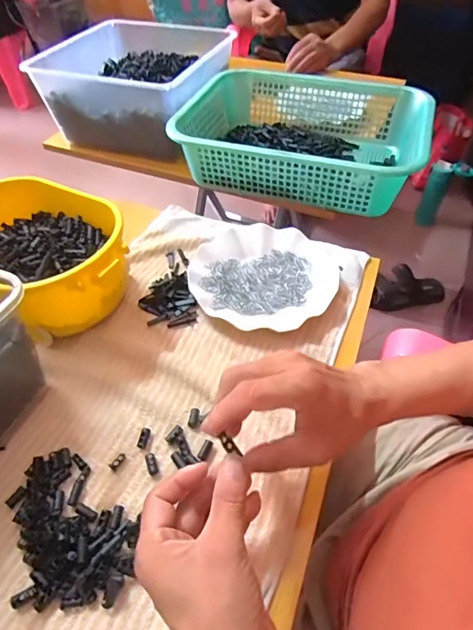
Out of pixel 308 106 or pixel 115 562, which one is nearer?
pixel 115 562

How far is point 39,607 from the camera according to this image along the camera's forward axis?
1.024 ft

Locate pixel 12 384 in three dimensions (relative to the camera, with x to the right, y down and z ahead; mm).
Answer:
(-228, 71, 424)

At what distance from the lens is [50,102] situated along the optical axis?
0.749 m

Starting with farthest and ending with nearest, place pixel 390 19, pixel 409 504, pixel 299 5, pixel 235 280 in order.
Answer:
pixel 299 5, pixel 390 19, pixel 235 280, pixel 409 504

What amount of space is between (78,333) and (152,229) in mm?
209

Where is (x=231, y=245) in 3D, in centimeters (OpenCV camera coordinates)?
(-0.7, -9.6, 57.3)

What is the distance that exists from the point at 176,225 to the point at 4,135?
6.681ft

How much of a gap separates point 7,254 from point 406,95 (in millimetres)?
688

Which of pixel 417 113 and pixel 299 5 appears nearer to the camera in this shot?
pixel 417 113

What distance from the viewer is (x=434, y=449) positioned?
435 millimetres

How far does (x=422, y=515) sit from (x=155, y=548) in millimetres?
189

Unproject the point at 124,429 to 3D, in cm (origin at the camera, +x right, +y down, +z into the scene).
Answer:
(-11.0, 11.3, 41.3)

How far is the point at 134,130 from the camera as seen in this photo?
2.486 ft

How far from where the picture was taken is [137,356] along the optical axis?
461 mm

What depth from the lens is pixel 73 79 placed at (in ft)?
2.255

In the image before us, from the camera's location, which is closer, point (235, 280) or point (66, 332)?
point (66, 332)

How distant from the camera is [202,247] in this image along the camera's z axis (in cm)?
56.0

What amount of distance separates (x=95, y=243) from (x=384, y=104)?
0.575 metres

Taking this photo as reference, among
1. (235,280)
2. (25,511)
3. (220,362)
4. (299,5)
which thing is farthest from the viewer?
(299,5)

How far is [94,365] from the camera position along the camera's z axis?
17.75 inches

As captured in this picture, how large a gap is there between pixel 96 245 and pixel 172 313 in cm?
12.5

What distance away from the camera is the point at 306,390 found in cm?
28.6
